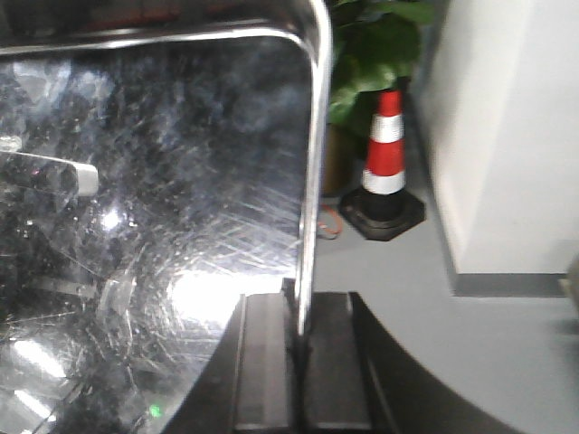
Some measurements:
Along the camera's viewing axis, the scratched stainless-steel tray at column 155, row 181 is 13.6 cm out.
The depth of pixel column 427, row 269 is 128.7 cm.
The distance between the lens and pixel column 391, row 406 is 7.4 cm.
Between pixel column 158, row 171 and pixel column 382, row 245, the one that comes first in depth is pixel column 158, row 171.
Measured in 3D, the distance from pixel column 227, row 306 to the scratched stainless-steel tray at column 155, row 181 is 4.4 cm.
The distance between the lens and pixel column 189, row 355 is 13.9 cm.
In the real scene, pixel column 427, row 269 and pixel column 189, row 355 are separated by 123.3 cm, point to point.
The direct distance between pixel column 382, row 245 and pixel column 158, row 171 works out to 132.2 cm.
